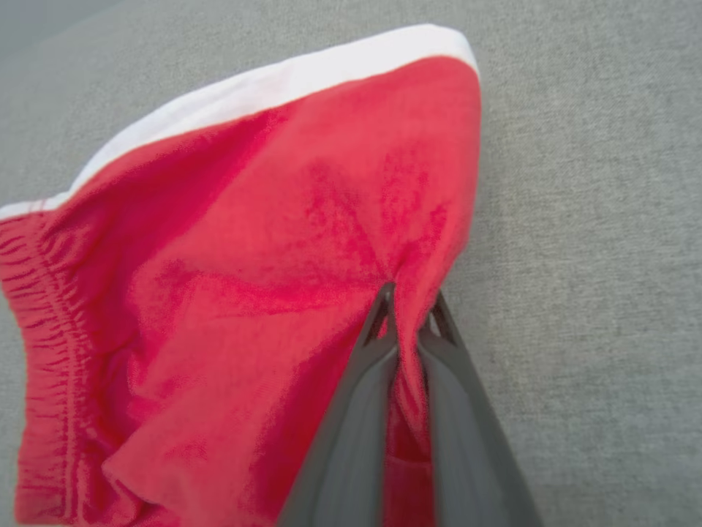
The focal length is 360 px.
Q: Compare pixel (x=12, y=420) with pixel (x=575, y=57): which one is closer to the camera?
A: Pixel (x=575, y=57)
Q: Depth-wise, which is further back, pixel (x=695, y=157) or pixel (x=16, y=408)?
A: Pixel (x=16, y=408)
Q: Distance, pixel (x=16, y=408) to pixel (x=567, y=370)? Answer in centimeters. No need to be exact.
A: 24 centimetres
